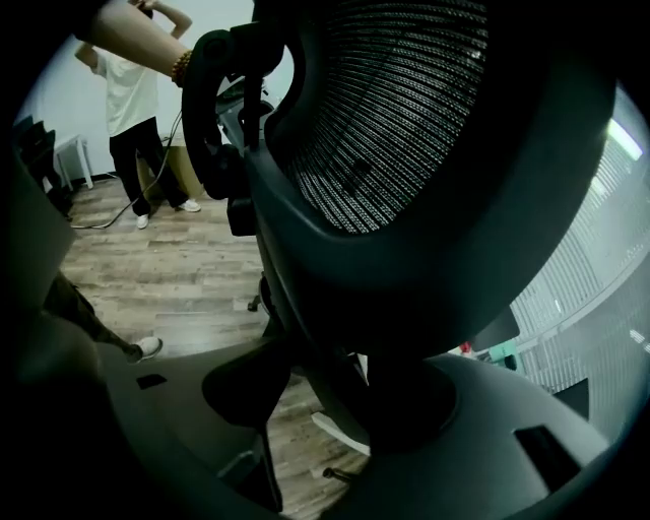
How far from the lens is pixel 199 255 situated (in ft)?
3.276

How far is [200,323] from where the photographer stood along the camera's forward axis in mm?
770

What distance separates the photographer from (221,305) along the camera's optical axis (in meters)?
0.900

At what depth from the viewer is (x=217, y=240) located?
1142 millimetres

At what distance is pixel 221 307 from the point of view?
892mm

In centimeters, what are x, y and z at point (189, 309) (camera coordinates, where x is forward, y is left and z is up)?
(77.8, 89.3, -31.8)

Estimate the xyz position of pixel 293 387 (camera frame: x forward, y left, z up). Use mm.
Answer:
(792, 210, -799)

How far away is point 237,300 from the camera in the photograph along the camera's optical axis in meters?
0.967

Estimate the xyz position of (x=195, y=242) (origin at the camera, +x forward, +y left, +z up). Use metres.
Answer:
(1.037, 1.082, 0.152)

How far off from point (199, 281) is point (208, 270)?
0.357 ft

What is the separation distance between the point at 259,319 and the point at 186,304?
51.2 cm

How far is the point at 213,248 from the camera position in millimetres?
1088

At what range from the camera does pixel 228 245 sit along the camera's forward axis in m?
1.165

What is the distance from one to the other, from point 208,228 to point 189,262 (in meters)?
0.385

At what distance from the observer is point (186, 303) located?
30.91 inches
